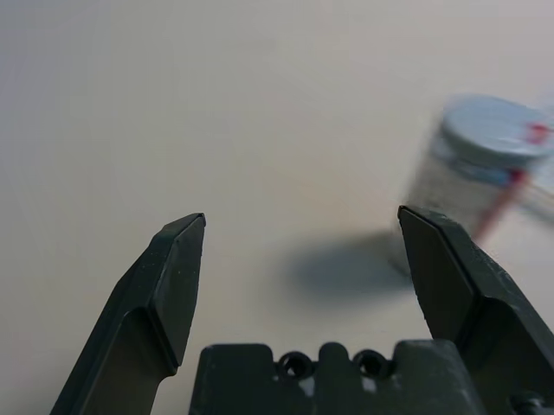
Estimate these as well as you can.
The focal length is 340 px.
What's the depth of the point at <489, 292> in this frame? 0.075 m.
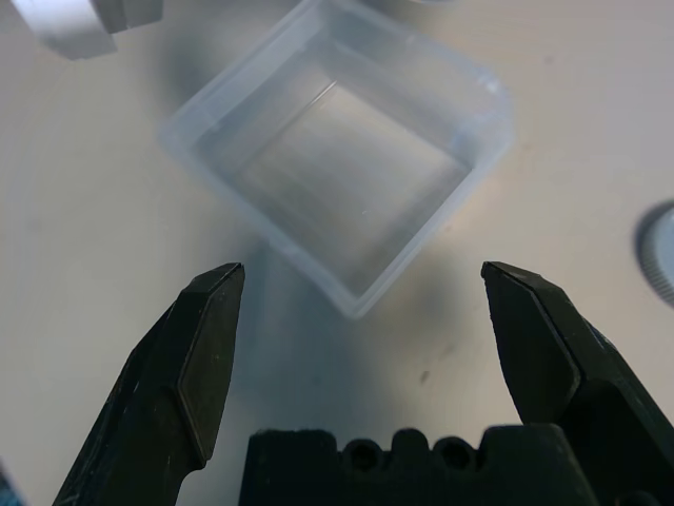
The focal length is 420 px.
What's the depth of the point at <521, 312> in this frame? 0.100 m.
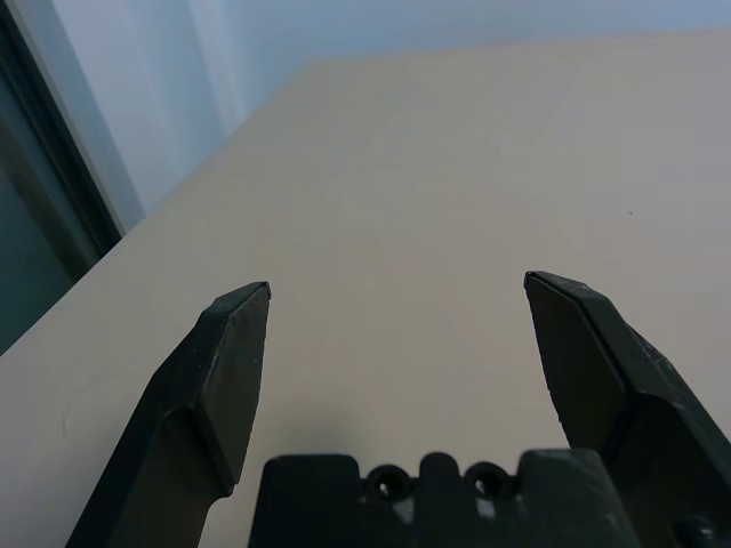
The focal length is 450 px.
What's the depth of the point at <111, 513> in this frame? 0.062 m.
